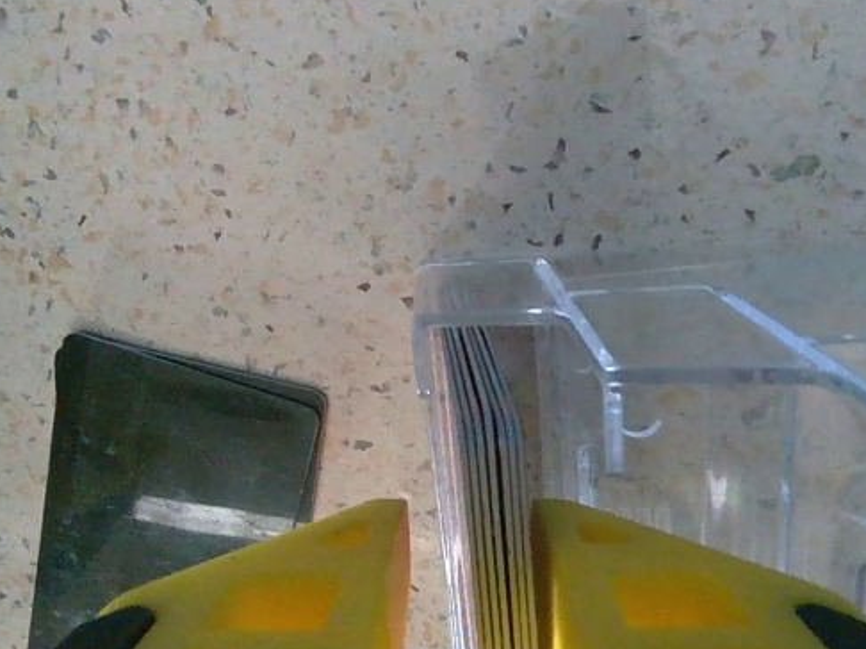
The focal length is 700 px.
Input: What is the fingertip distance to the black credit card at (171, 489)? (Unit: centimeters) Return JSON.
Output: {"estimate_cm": 8.1}
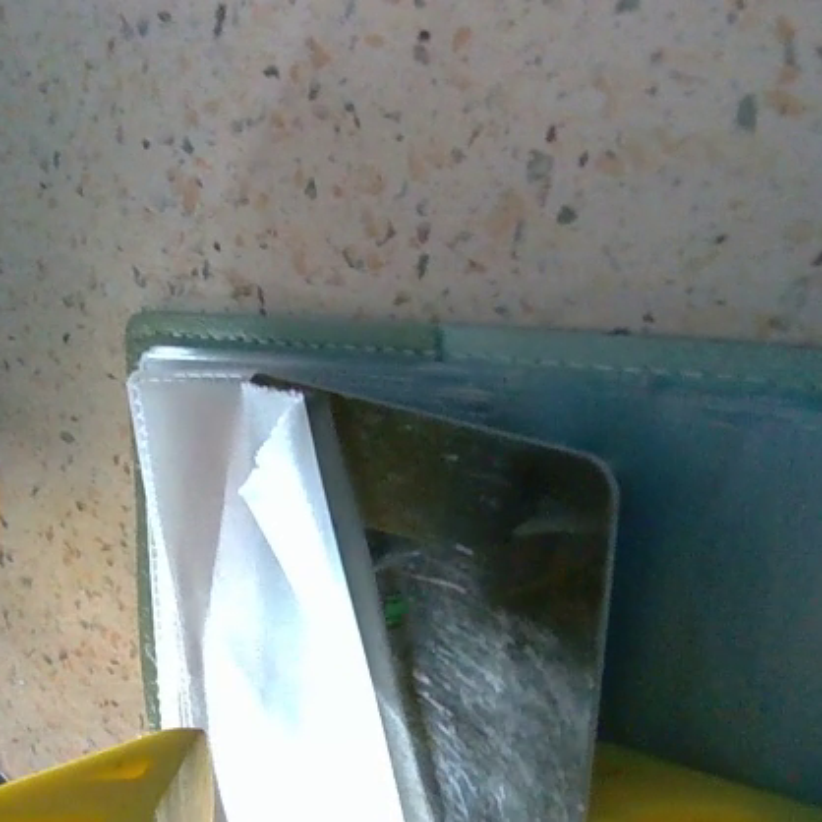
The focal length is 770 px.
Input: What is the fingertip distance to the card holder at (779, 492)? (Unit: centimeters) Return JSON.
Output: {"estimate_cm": 5.6}
